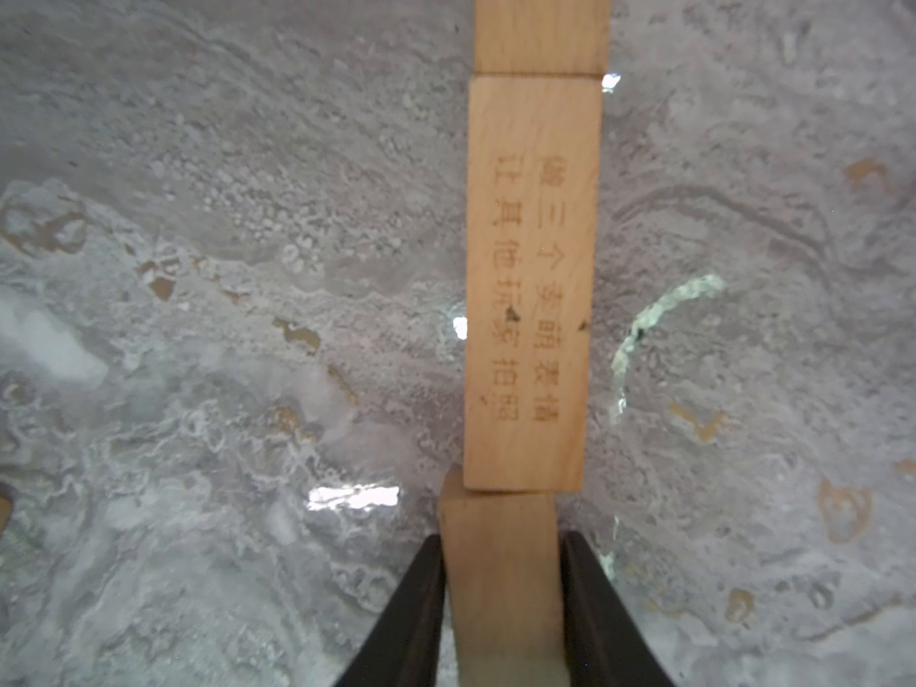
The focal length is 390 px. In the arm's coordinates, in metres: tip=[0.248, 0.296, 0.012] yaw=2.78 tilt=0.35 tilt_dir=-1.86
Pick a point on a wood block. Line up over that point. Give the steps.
Wood block: at (500, 601)
Where the gripper would land: (501, 556)
Offset right in the image ≈ 0.000 m
Offset up in the image ≈ 0.000 m
Image right, in the arm's axes = (cos(yaw), sin(yaw)) = (cos(2.78), sin(2.78)) = (-0.935, 0.354)
Image up, in the arm's axes = (-sin(yaw), cos(yaw)) = (-0.354, -0.935)
Move = offset right × image right + offset up × image up = 0.000 × (-0.935, 0.354) + 0.000 × (-0.354, -0.935) = (0.000, 0.000) m
Target = tip + move = (0.248, 0.296) + (0.000, 0.000) = (0.248, 0.296) m
Length of the move = √(0.000² + 0.000²) = 0.000 m
Lined up to begin with (within 0.02 m)? 0.000 < 0.02, so yes
